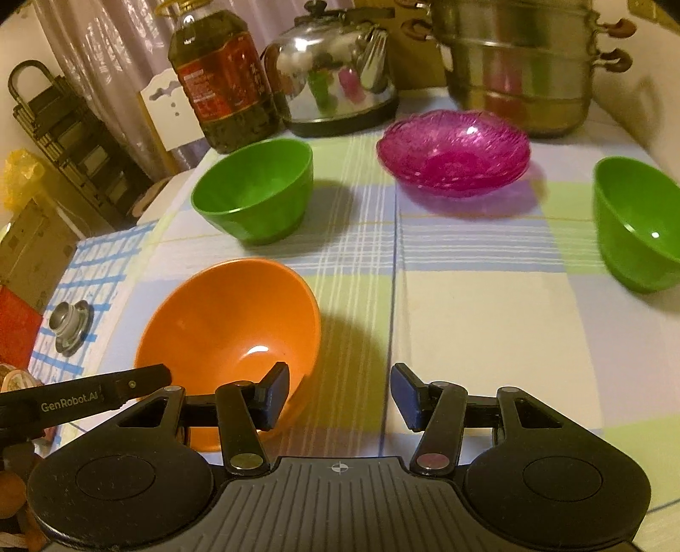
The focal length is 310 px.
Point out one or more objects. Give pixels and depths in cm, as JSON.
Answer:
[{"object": "oil bottle", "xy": [221, 85], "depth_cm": 44.3}, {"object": "steel kettle", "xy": [336, 72], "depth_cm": 41.2}, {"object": "tiered steel steamer pot", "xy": [519, 64], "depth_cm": 28.4}]

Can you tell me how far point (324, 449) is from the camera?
0.217 m

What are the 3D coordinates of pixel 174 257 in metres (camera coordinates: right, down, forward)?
(-0.231, -0.050, 0.405)

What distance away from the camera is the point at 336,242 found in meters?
0.345

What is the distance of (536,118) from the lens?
33.7 centimetres

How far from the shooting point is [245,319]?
232 millimetres

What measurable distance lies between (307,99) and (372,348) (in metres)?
0.424

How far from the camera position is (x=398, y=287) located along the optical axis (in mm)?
287

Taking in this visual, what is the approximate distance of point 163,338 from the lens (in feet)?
0.758

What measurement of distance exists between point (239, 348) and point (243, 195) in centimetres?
24.9

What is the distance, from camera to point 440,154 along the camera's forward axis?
0.374 m

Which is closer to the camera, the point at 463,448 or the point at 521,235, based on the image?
the point at 463,448

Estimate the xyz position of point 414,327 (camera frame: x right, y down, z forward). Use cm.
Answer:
(6.4, 2.8, 25.9)

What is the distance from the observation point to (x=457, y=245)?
297 mm

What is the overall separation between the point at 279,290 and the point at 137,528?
0.184 meters

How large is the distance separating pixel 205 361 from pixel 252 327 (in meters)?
0.048

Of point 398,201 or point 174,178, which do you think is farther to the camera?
point 174,178

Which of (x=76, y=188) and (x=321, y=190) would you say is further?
(x=76, y=188)
